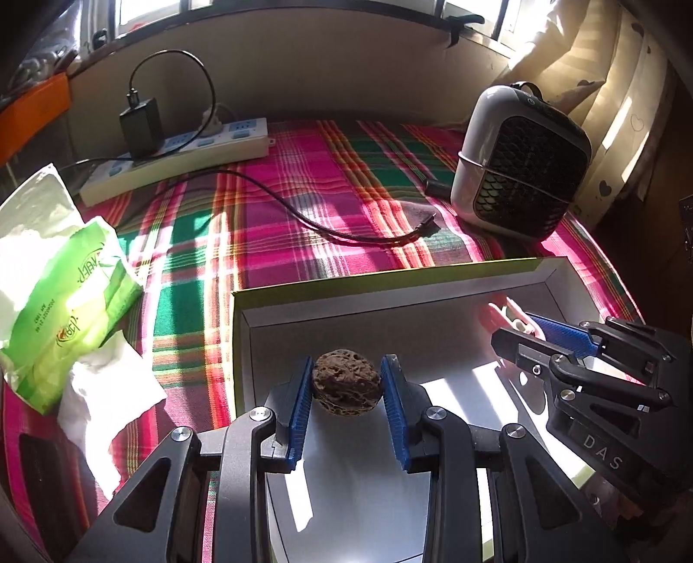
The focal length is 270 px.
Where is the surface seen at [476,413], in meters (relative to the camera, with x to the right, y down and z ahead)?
(0.073, 0.067, 0.126)

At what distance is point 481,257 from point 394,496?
0.182 meters

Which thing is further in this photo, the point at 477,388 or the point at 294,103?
the point at 294,103

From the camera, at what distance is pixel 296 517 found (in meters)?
0.089

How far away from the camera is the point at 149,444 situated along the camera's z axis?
0.097m

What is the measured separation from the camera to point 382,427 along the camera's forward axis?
0.120 meters

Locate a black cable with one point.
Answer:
[310, 222]

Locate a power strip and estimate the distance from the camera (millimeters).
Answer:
(173, 163), 219 millimeters

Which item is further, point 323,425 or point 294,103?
point 294,103

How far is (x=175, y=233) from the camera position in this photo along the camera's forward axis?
181 mm

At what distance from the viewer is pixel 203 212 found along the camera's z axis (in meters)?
0.196

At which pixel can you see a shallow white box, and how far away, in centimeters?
(438,284), 14.9 centimeters

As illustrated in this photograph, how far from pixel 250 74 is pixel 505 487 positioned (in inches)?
19.77

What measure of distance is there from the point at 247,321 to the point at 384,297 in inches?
2.95

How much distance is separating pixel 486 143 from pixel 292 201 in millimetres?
163

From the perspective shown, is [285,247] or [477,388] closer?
[477,388]

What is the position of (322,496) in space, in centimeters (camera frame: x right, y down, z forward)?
(-1.1, 9.3, 9.8)

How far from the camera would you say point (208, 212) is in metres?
0.196

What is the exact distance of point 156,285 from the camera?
0.152 m

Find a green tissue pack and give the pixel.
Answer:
(65, 299)

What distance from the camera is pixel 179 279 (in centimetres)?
15.6
